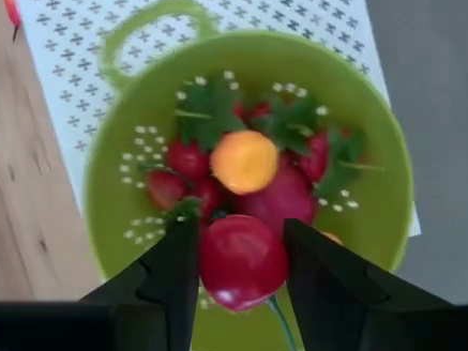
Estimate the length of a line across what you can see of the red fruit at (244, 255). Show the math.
Physical size ≈ 2.6 cm
Edges: (244, 215), (244, 309)
Apparent size = 309 - 215 = 94 px
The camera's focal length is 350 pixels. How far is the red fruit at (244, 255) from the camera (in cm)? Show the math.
Depth = focal length × physical size / apparent size = 350 × 2.6 / 94 = 9.7 cm
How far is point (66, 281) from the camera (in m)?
0.350
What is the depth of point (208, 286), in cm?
9.7
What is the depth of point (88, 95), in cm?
21.6
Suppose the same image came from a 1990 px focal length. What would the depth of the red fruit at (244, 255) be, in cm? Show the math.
Depth = focal length × physical size / apparent size = 1990 × 2.6 / 94 = 55.0 cm
